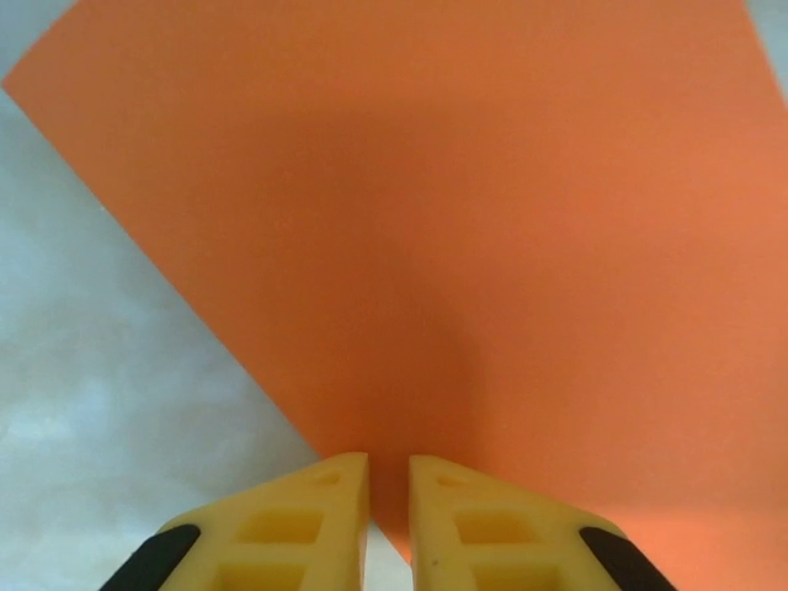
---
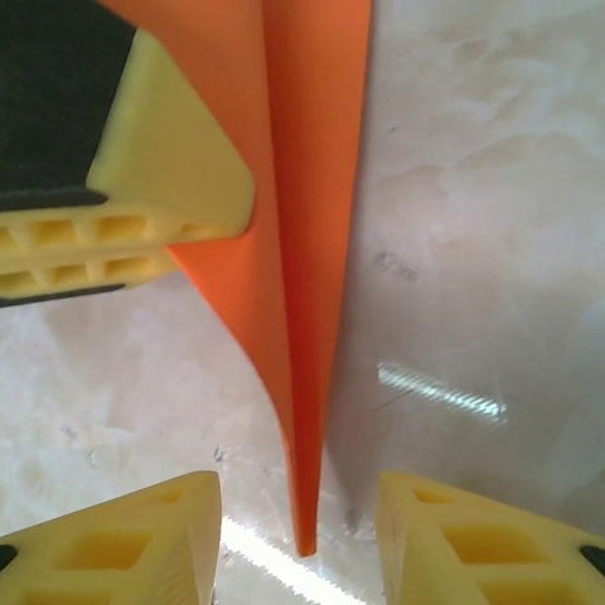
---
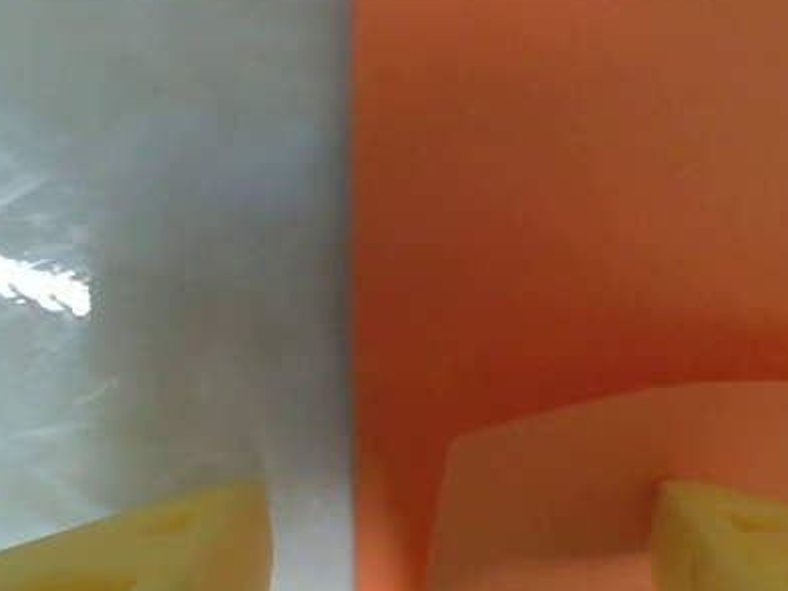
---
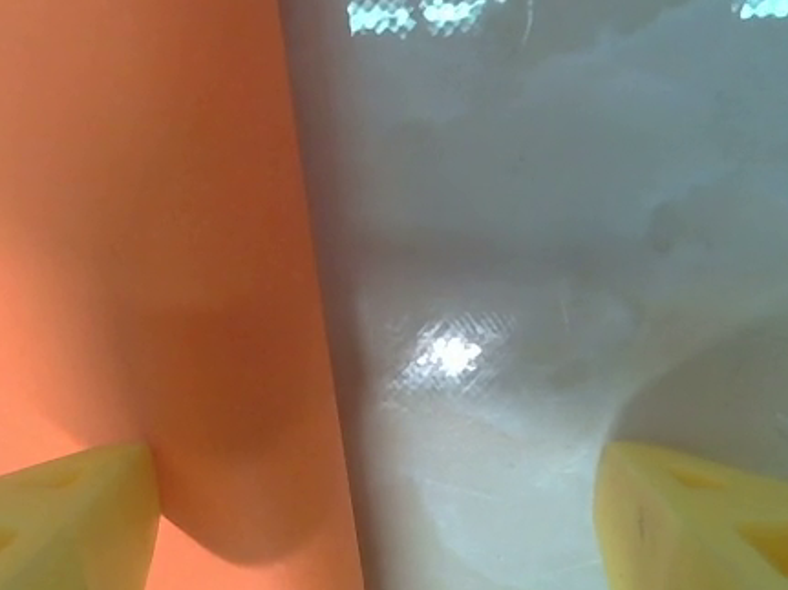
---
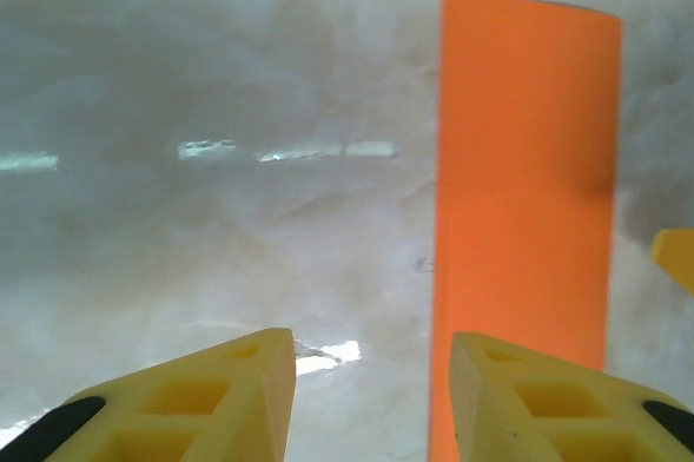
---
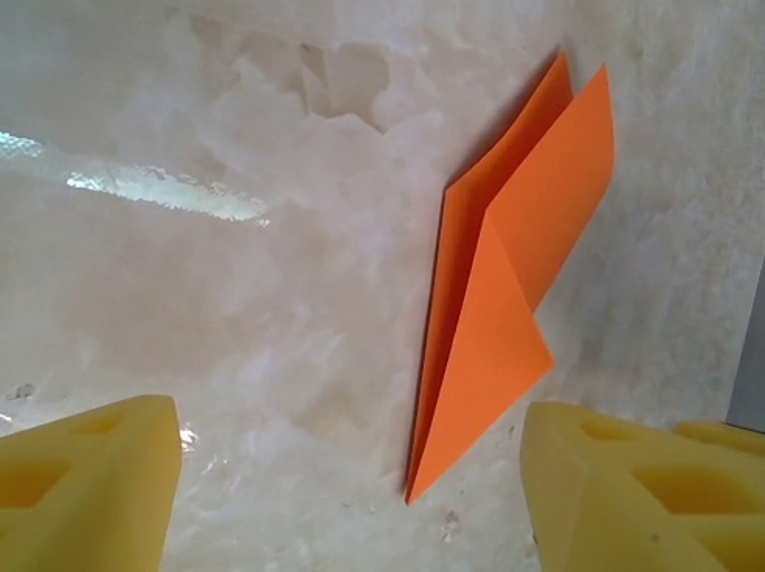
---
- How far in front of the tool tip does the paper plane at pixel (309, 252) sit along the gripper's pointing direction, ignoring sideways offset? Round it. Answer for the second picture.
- About 7 cm.
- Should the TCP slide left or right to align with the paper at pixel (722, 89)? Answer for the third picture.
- Right.
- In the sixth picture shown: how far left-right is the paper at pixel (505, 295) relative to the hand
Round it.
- Right by 7 cm.
